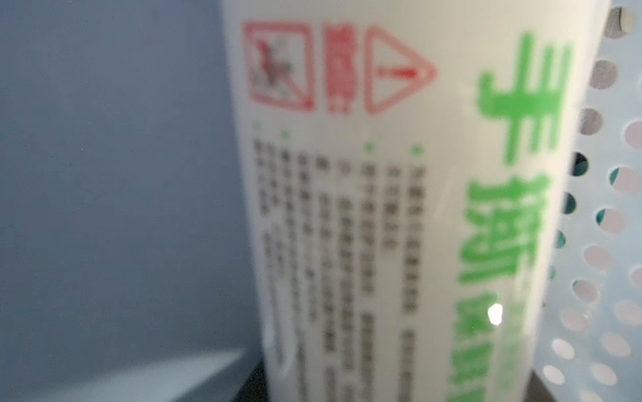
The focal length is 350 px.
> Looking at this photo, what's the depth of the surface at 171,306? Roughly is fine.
About 8 centimetres
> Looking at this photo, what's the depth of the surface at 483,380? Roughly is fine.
About 5 centimetres
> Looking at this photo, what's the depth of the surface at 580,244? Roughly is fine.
About 11 centimetres
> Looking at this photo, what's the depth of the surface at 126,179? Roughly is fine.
About 6 centimetres
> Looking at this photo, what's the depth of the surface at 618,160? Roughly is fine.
About 10 centimetres
